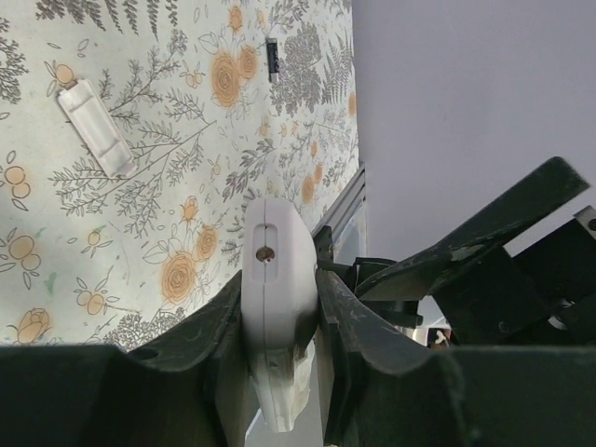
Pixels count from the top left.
Q: Can you measure point (287, 265) to point (542, 54)?
1) 638 mm 2) 1138 mm
A: 1) 638 mm
Q: For my depth test, please say which of point (180, 252) and point (542, 54) is the farther object.
1) point (542, 54) 2) point (180, 252)
A: 1) point (542, 54)
Q: More than 300 mm between the camera and point (376, 286)?
1) Yes 2) No
A: 2) No
Q: At what distance from the camera does point (35, 250) appear?
1) 210 mm 2) 127 mm 3) 347 mm 4) 575 mm
A: 1) 210 mm
Q: Check whether the distance from the camera to point (518, 307) is below 100 mm.
1) No 2) Yes
A: 1) No
Q: How far from the camera would you say point (287, 265) is?
1) 40 mm 2) 107 mm 3) 65 mm
A: 2) 107 mm
Q: Depth to point (539, 59), please.
1) 1957 mm 2) 1063 mm 3) 577 mm
A: 3) 577 mm
